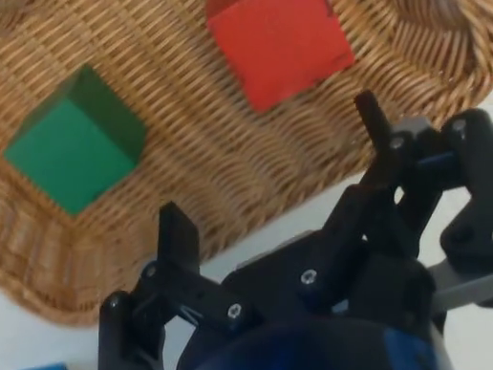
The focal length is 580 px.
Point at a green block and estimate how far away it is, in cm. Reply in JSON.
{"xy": [79, 142], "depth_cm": 28.8}
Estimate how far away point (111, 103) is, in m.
0.313
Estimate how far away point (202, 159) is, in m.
0.349
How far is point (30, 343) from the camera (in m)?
0.469
